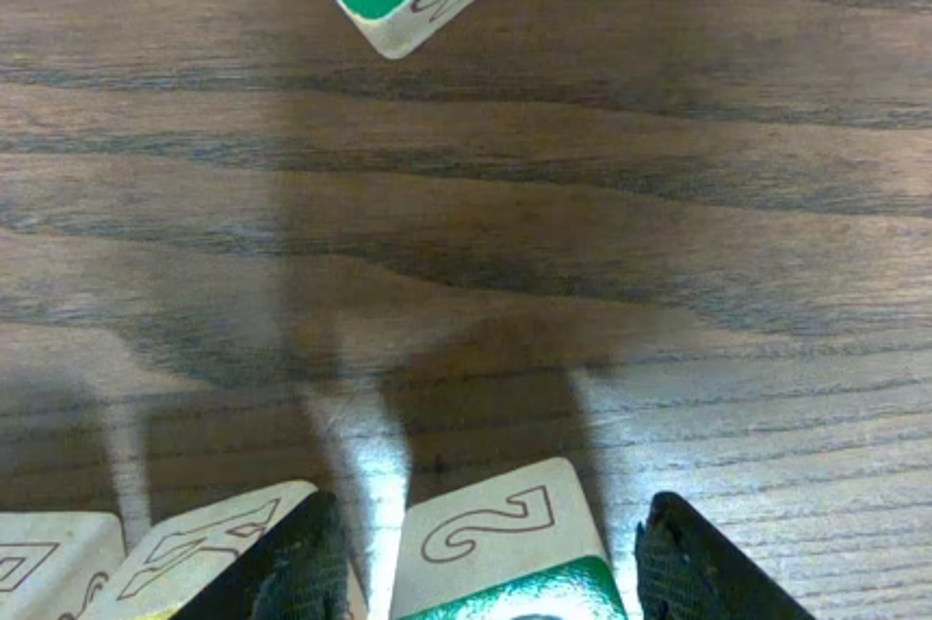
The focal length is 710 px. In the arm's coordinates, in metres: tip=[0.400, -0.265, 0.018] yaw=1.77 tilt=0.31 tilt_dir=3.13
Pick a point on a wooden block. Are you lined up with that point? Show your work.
Wooden block: at (508, 599)
Spot straight below the gripper: (478, 527)
Error right in the picture ≈ 0.003 m
Error up in the picture ≈ -0.005 m
Picture right, in the arm's axes = (cos(yaw), sin(yaw)) = (cos(1.77), sin(1.77)) = (-0.198, 0.980)
Picture up, in the arm's axes = (-sin(yaw), cos(yaw)) = (-0.980, -0.198)
Move = error right × picture right + error up × picture up = 0.003 × (-0.198, 0.980) + (-0.005) × (-0.980, -0.198) = (0.004, 0.004) m
New position = tip + move = (0.400, -0.265) + (0.004, 0.004) = (0.404, -0.261) m
Distance to move = √(0.004² + 0.004²) = 0.006 m
Lined up (within 0.02 m)? 0.006 < 0.02, so yes
